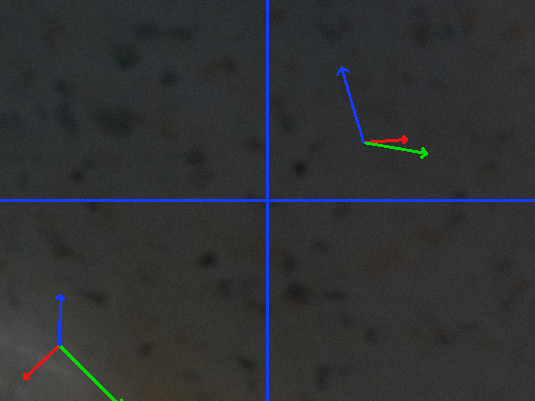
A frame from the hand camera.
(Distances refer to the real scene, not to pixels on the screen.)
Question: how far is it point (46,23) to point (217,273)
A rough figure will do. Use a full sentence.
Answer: Taking depth into account, point (46,23) and point (217,273) are 0.03m apart.

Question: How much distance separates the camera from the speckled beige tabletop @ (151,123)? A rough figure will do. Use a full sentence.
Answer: The distance between the lens and the speckled beige tabletop @ (151,123) is 0.09m.

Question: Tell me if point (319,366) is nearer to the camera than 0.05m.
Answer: No.

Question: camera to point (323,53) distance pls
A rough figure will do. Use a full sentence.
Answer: Point (323,53) appears at a camera distance of 0.08m.

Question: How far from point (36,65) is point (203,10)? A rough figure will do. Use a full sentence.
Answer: The direct distance between point (203,10) and point (36,65) works out to 0.02m.

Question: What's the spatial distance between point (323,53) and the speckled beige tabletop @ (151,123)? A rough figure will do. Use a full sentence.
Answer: The actual distance between point (323,53) and the speckled beige tabletop @ (151,123) is close to 0.02m.

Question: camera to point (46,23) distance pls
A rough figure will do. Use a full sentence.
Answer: Point (46,23) is at a depth of 0.08m.

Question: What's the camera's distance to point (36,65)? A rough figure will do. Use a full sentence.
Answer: Measured from the camera, point (36,65) is 0.08m away.

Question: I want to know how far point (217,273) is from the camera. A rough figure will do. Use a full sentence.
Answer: The depth of point (217,273) is 0.09m.

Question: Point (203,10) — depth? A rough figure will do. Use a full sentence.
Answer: Relative to the camera, point (203,10) sits at a depth of 0.08m.

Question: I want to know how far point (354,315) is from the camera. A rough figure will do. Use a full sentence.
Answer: From the lens, point (354,315) is about 0.09m away.

